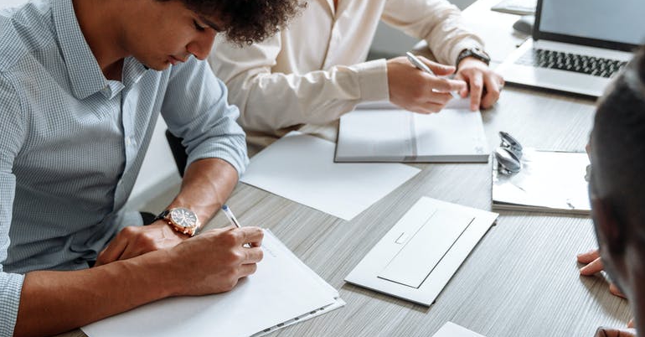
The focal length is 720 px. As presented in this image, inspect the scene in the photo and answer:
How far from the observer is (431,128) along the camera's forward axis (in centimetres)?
150

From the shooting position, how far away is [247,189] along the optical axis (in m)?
1.34

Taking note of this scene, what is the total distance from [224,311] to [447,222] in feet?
1.34

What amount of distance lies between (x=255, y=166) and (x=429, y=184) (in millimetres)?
341

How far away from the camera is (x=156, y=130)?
2.68m

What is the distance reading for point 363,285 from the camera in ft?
3.46

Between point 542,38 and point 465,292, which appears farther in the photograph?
point 542,38

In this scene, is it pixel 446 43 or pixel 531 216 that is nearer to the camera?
pixel 531 216

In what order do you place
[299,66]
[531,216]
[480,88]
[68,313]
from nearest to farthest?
[68,313] → [531,216] → [480,88] → [299,66]

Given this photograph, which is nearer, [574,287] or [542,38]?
[574,287]

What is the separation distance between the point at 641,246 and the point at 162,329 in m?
0.65

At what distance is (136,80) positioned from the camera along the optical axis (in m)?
1.28

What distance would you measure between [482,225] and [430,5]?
38.8 inches

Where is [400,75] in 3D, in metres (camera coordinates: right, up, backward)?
(0.17, 0.20, -1.51)

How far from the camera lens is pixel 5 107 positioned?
1043 millimetres

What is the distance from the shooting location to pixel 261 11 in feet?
3.52

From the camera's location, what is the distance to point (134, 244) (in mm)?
1101

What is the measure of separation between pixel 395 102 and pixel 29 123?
0.75 m

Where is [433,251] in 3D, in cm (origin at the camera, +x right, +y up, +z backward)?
(17, -13, -112)

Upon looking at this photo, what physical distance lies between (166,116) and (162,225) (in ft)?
1.24

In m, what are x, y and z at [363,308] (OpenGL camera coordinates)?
(0.06, -0.20, -1.02)

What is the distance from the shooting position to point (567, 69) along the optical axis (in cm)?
173

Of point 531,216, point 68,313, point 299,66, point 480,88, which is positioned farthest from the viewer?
point 299,66
